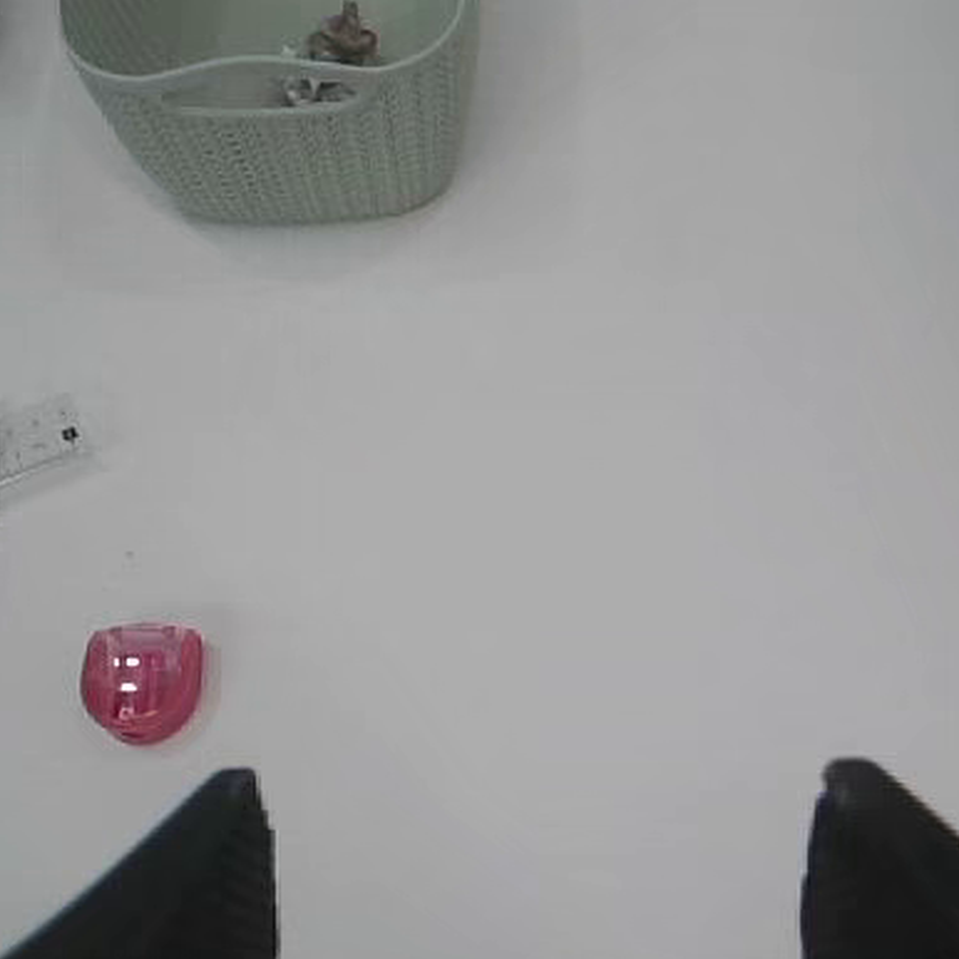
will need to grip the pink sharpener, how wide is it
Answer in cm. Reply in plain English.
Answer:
Something like 3.7 cm.
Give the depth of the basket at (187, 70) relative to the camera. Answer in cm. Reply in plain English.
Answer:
41.9 cm or so.
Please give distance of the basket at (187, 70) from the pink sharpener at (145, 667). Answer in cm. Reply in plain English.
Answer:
It's about 20.4 cm.
